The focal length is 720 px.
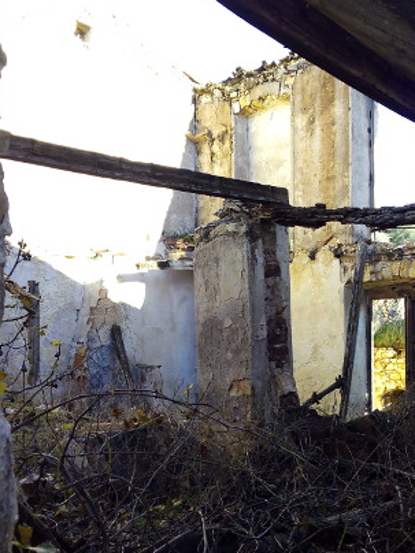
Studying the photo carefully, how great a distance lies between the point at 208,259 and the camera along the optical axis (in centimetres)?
762

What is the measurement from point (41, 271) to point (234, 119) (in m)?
4.54

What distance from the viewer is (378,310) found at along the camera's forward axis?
78.1 feet

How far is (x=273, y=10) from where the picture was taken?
170 cm

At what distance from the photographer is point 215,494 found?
3.80 m

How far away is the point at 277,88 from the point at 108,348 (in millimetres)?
5335

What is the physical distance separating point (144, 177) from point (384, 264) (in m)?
5.96

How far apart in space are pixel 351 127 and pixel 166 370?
17.0ft

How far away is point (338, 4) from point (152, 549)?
2174 millimetres

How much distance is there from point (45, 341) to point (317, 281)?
4529mm

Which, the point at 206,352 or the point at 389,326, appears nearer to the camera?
the point at 206,352

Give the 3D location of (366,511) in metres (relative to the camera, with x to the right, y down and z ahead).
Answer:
(0.82, 1.21, 3.58)

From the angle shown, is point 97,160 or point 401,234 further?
point 401,234

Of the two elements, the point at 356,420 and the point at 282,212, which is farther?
the point at 282,212

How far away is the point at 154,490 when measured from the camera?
15.0 ft

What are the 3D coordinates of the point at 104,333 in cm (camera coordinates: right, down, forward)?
(-175, 98, 1221)

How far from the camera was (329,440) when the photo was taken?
5.48m

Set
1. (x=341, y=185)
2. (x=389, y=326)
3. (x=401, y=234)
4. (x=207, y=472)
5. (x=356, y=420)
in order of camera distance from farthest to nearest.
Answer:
1. (x=401, y=234)
2. (x=389, y=326)
3. (x=341, y=185)
4. (x=356, y=420)
5. (x=207, y=472)

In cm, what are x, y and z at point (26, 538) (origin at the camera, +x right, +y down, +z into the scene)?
(-52, 76, 203)

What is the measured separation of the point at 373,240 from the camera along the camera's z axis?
11.1 m

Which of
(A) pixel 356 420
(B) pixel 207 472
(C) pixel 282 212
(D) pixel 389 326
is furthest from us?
(D) pixel 389 326

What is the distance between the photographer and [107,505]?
11.5 feet

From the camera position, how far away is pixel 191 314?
43.0 feet
